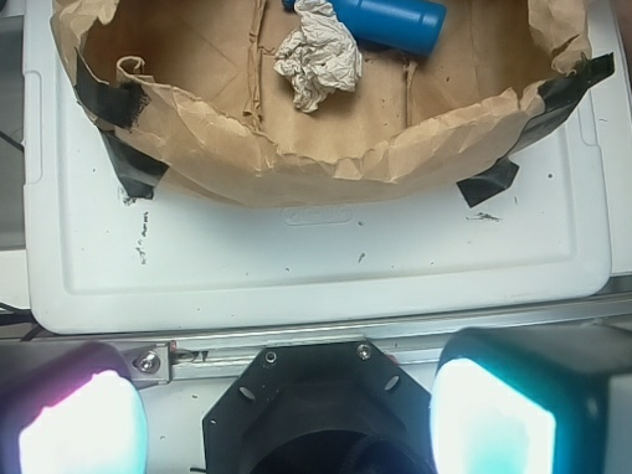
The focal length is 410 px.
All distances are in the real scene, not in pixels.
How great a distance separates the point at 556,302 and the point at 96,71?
324 mm

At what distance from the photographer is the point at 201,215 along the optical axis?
279 mm

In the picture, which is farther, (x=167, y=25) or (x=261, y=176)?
(x=167, y=25)

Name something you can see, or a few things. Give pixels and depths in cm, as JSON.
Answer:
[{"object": "white plastic worktop", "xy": [313, 254], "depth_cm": 28.5}]

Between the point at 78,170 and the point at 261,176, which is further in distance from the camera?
the point at 78,170

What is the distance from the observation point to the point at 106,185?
10.79 inches

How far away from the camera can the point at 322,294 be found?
11.21 inches

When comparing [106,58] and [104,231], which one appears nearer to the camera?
[106,58]

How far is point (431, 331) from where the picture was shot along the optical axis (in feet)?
0.955

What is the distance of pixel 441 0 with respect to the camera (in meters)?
0.285

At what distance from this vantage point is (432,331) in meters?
0.291

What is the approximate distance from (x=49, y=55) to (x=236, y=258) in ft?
0.685

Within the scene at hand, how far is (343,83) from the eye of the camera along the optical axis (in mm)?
252

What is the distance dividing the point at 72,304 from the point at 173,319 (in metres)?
0.073

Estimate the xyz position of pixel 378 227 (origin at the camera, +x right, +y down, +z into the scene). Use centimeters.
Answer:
(4.3, -0.6, 28.9)

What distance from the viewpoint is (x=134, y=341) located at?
27.2 centimetres

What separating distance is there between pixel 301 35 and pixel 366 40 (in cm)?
5.6

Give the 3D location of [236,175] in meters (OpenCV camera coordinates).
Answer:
(-0.031, -0.024, 0.161)
